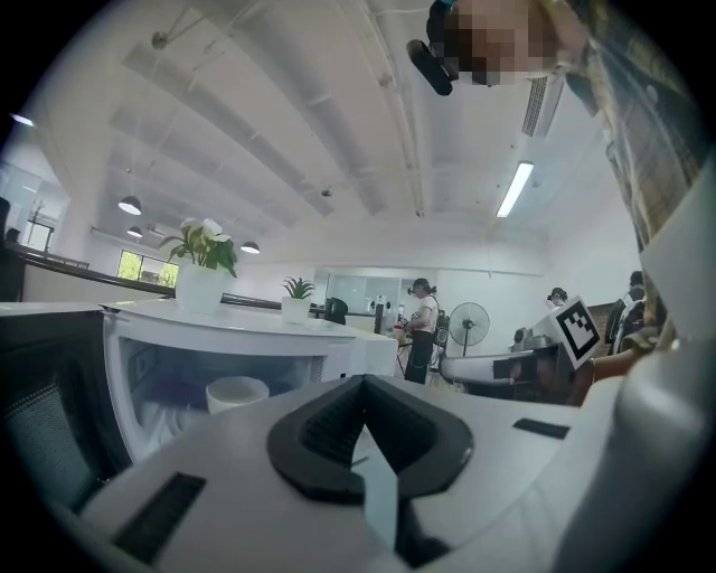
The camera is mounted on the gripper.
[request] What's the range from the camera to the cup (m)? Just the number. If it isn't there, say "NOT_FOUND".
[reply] 0.21
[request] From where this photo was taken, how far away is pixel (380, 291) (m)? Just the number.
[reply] 4.17
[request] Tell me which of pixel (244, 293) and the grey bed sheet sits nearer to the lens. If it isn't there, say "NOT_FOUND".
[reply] NOT_FOUND
